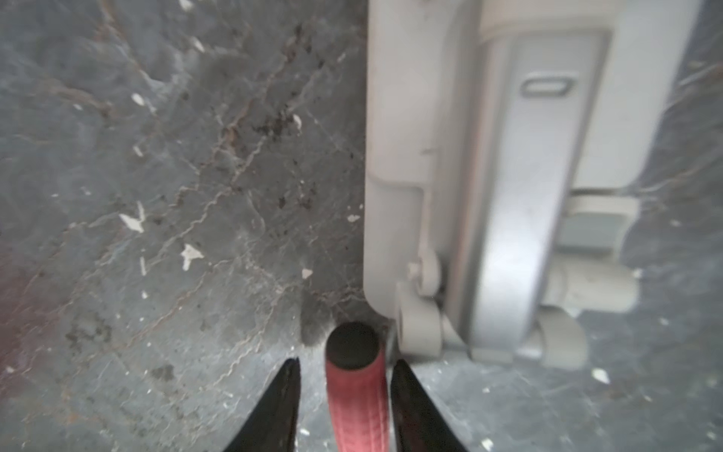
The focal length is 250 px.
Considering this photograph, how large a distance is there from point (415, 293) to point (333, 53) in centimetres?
6.8

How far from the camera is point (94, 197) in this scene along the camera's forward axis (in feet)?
0.314

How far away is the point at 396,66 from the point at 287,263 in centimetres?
6.8

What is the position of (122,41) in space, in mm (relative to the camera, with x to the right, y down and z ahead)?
(-68, -53, 77)

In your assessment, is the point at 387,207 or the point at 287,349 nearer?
the point at 387,207

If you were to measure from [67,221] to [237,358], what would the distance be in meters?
0.086

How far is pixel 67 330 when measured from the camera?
0.120 meters

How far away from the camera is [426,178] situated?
0.066 metres

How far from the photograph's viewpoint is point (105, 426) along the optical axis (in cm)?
14.0

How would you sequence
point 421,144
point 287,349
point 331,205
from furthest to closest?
point 287,349, point 331,205, point 421,144

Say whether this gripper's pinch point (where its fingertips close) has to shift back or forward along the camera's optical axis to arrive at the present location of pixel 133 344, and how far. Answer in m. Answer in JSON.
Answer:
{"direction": "forward", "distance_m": 0.023}

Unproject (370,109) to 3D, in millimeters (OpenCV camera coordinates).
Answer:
(6, -27, 64)

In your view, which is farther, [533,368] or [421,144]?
[533,368]

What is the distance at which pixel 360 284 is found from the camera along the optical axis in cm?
9.2

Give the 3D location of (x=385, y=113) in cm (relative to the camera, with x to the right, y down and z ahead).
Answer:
(1.0, -2.6, 6.2)

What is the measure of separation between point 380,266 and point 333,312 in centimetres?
3.0

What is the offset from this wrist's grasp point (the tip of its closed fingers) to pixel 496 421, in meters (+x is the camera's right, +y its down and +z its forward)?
(0.062, 0.024, 0.008)

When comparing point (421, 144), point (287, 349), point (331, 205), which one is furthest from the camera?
point (287, 349)

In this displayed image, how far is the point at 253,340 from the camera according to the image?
0.350ft

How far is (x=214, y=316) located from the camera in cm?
10.5

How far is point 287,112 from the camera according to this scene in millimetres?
77

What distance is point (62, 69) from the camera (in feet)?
0.270

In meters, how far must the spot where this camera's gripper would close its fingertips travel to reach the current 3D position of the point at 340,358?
0.012

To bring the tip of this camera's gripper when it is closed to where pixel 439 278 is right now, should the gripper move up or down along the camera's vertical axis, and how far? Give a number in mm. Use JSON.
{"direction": "up", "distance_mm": 37}

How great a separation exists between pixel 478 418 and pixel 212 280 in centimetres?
12.0

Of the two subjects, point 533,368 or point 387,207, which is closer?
point 387,207
